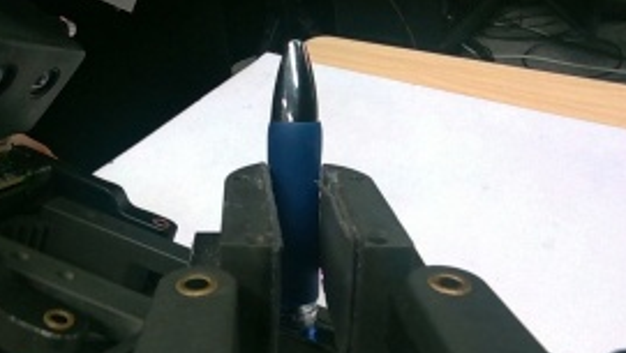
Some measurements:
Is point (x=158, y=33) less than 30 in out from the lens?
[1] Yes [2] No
[2]
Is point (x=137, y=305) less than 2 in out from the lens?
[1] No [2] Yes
[1]
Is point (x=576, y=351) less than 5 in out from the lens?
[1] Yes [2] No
[2]
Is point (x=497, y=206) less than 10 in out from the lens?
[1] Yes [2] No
[2]
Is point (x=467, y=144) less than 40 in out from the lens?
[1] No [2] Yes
[2]
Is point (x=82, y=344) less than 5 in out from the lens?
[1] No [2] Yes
[2]
